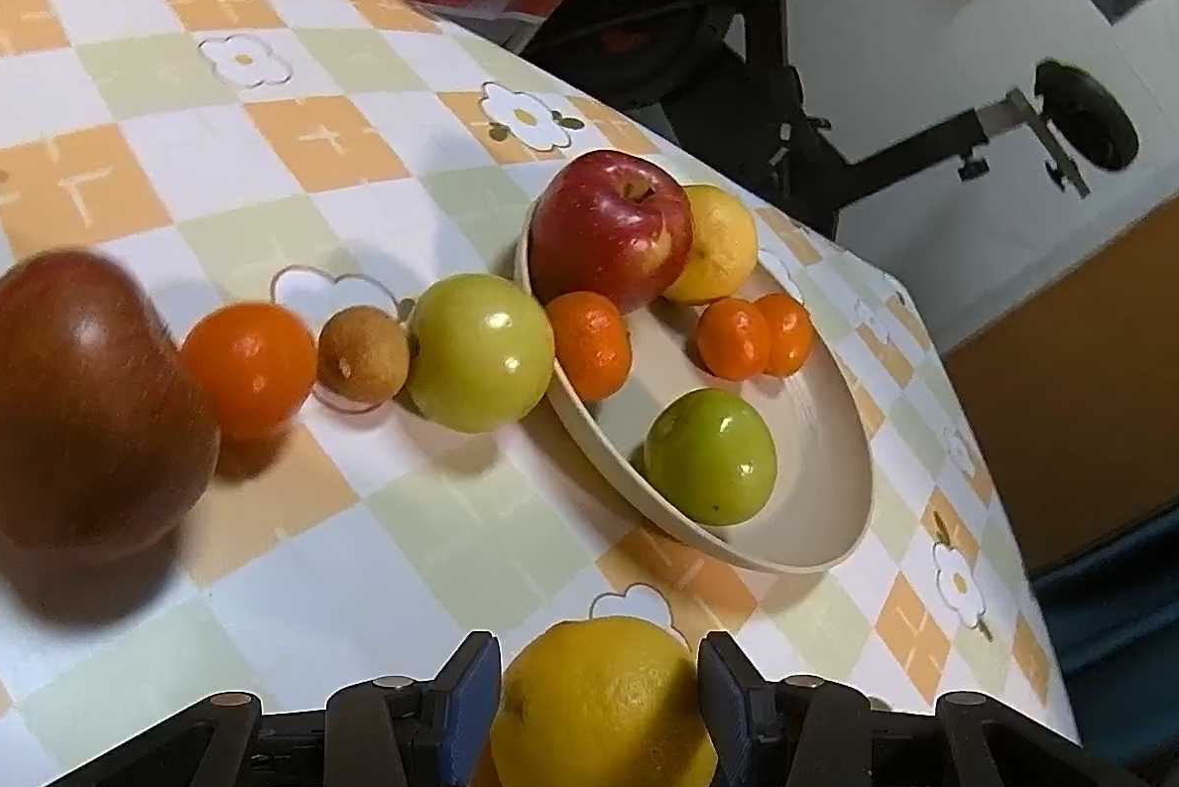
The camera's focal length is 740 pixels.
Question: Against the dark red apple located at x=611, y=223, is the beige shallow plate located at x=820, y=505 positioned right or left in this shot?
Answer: Right

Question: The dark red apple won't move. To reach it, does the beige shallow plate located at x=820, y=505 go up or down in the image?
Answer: Up

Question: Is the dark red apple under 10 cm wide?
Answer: Yes

